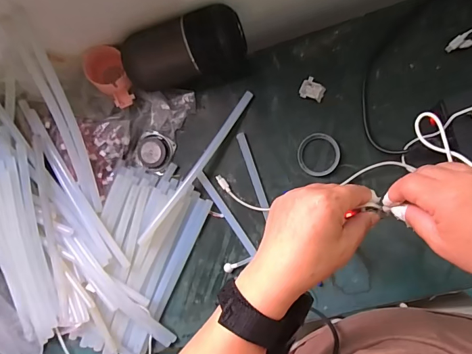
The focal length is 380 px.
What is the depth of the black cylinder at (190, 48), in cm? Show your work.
Edges: (124, 68), (244, 34)
Physical size ≈ 17.1 cm
Apparent size = √((244 - 124)² + (68 - 34)²) = 125 px
Distance = focal length · physical size / apparent size = 380 · 17.1 / 125 = 52.0 cm
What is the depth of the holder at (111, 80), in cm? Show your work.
Edges: (98, 45), (121, 108)
Physical size ≈ 9.7 cm
Apparent size = √((121 - 98)² + (108 - 45)²) = 67 px
Distance = focal length · physical size / apparent size = 380 · 9.7 / 67 = 55.0 cm
